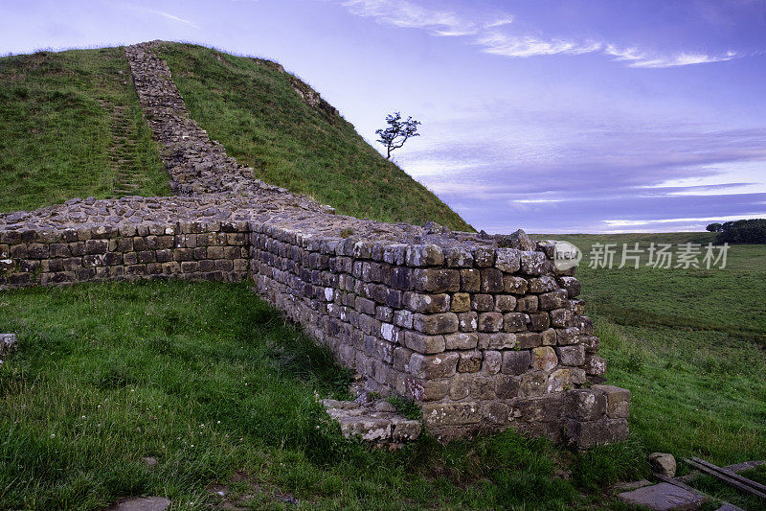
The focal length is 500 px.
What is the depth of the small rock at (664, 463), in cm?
598.0
